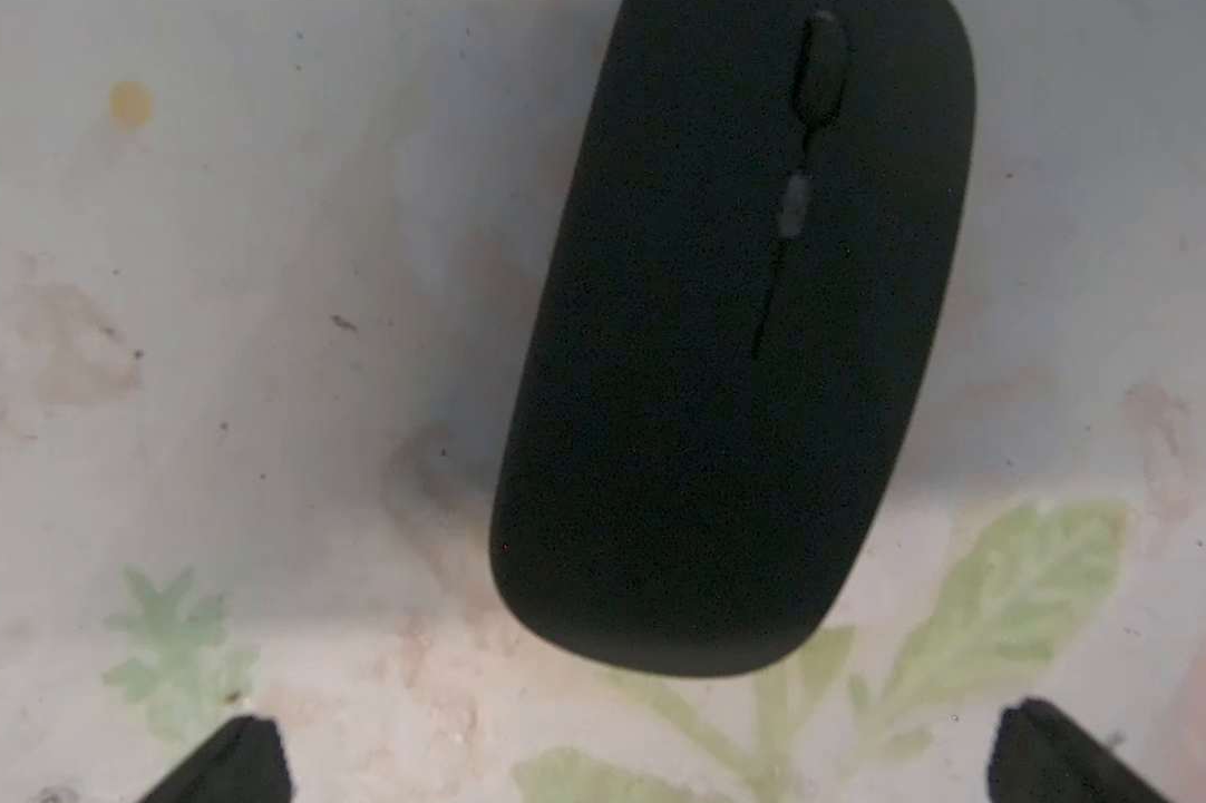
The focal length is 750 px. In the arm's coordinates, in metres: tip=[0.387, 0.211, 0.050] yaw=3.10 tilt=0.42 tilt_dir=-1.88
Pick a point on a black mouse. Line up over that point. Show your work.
Black mouse: at (732, 291)
Going straight down, the gripper lands at: (610, 664)
Error right in the picture ≈ 0.016 m
Error up in the picture ≈ 0.052 m
Picture right, in the arm's axes = (cos(yaw), sin(yaw)) = (cos(3.10), sin(3.10)) = (-0.999, 0.042)
Picture up, in the arm's axes = (-sin(yaw), cos(yaw)) = (-0.042, -0.999)
Move = error right × picture right + error up × picture up = 0.016 × (-0.999, 0.042) + 0.052 × (-0.042, -0.999) = (-0.018, -0.051) m
Goal = tip + move = (0.387, 0.211) + (-0.018, -0.051) = (0.369, 0.160) m
Distance to move = √((-0.018)² + (-0.051)²) = 0.054 m
Lined up to begin with (within 0.02 m)? 0.054 ≥ 0.02, so no
